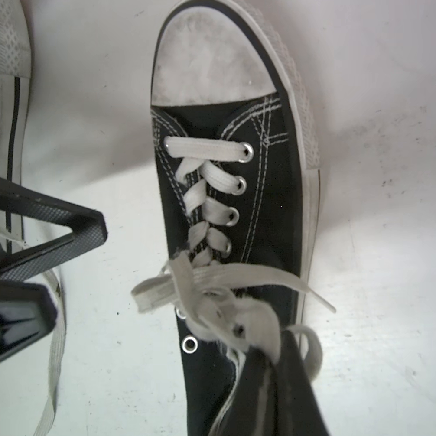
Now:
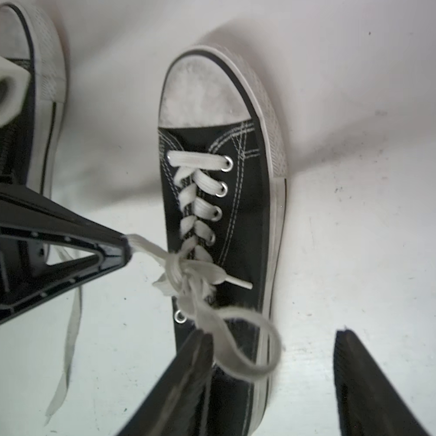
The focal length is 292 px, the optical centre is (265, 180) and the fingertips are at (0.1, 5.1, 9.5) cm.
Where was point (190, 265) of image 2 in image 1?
[203, 282]
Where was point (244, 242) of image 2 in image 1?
[268, 252]
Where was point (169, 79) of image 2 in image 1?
[164, 40]
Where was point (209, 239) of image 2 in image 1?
[225, 249]
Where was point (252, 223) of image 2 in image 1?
[278, 228]
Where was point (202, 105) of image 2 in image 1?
[210, 75]
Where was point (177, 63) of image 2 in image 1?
[174, 17]
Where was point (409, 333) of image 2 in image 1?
out of view
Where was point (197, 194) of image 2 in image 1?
[207, 193]
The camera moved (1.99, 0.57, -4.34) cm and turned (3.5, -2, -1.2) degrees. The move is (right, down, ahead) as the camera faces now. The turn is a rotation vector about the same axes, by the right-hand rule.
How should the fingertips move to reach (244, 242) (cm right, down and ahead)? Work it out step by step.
In image 1: (268, 252)
Lens distortion: small
Corrected for the turn = (268, 252) rotated by (-3.5, 2, 1.2) degrees = (277, 271)
Disparity in x = 277 - 244 = 33 px
Pixels from centre = 277 - 265 = 12 px
Depth = (focal length × move right - pixels from centre × move ahead) / disparity = (292 × 1.99 - 12 × (-4.34)) / 33 = (581.08 - (-52.08)) / 33 = 633.16 / 33 = 19.2 cm
Right of the camera ≈ -1.4 cm
Down from the camera ≈ 3.8 cm
From the fingertips = (right, down, depth) - fingertips = (-1.4, 3.8, 19.2) - (0.1, 5.1, 9.5) = (-1.5, -1.3, 9.7) cm
Between the fingers? no
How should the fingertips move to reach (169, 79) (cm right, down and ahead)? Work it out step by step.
In image 1: (164, 40)
Lens distortion: small
Corrected for the turn = (164, 40) rotated by (-3.5, 2, 1.2) degrees = (180, 61)
Disparity in y = 61 - 79 = -18 px
Pixels from centre = 61 - 180 = -119 px
Depth = (focal length × move down - pixels from centre × move ahead) / disparity = (292 × 0.57 - (-119) × (-4.34)) / (-18) = (166.44 - 516.46) / (-18) = -350.02 / (-18) = 19.4 cm
Right of the camera ≈ -6.4 cm
Down from the camera ≈ -6.2 cm
From the fingertips = (right, down, depth) - fingertips = (-6.4, -6.2, 19.4) - (0.1, 5.1, 9.5) = (-6.5, -11.3, 9.9) cm
Between the fingers? no
